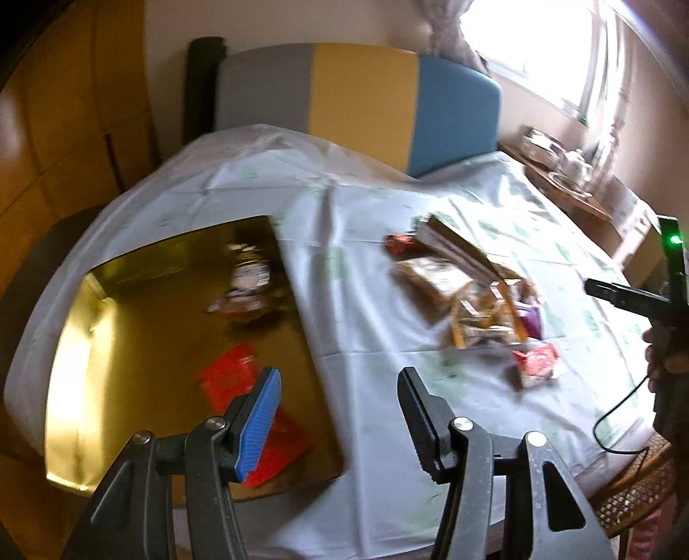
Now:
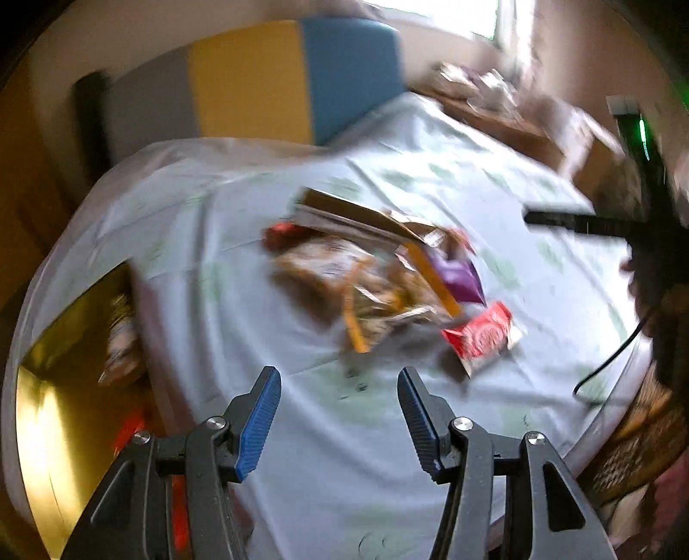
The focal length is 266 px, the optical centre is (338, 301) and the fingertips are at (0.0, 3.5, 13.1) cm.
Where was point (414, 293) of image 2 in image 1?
[499, 317]
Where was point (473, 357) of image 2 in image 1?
[529, 376]
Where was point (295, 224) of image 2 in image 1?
[417, 240]
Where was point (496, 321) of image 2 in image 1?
[548, 356]
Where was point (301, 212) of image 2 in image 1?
[423, 231]
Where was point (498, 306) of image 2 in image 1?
[550, 346]
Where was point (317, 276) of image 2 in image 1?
[432, 284]
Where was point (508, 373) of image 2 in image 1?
[548, 397]
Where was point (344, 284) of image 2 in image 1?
[453, 296]
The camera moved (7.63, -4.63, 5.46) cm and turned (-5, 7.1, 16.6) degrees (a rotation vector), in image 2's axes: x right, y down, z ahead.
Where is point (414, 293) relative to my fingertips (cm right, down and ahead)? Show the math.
In image 1: (499, 317)
Lens distortion: too large to triangulate
Estimated depth: about 22.0 cm
Right of the camera = (x - centre x) * depth / focal length = (414 - 338) * 22.0 / 266 = 6.3 cm
Down from the camera = (y - centre y) * depth / focal length = (293 - 301) * 22.0 / 266 = -0.7 cm
From the fingertips = (right, down, depth) - fingertips = (6.3, -0.7, 22.0) - (0.0, 3.5, 13.1) = (6.3, -4.2, 8.9) cm
Between the fingers? no
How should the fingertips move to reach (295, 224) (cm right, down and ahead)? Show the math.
In image 1: (417, 240)
Lens distortion: too large to triangulate
Estimated depth: about 27.5 cm
Right of the camera: about -4.6 cm
Down from the camera: about -8.3 cm
From the fingertips = (right, down, depth) - fingertips = (-4.6, -8.3, 27.5) - (0.0, 3.5, 13.1) = (-4.6, -11.8, 14.4) cm
Between the fingers? no
